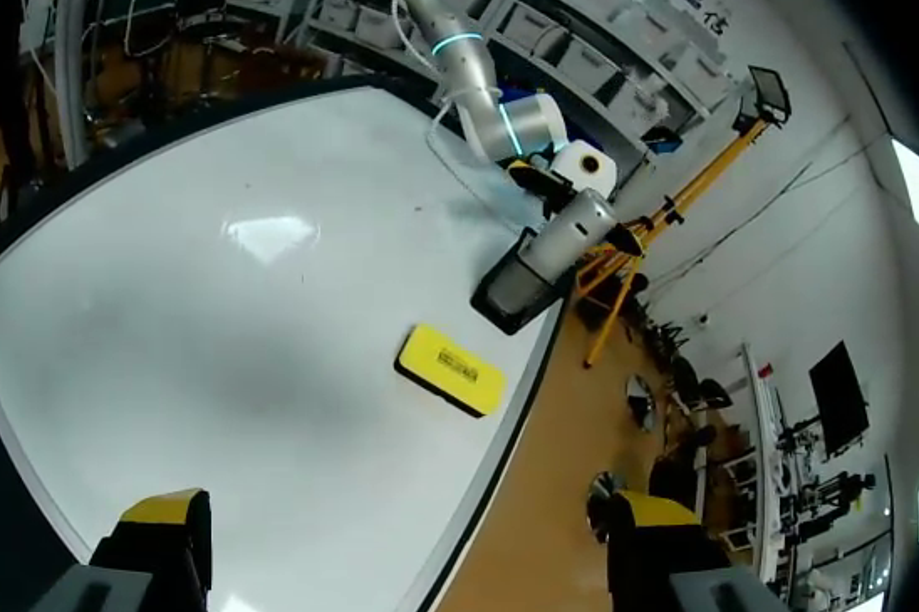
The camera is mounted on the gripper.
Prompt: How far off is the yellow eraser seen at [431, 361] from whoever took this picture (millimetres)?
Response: About 334 mm from the camera.

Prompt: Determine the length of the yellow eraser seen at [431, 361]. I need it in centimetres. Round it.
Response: 11 cm, roughly.

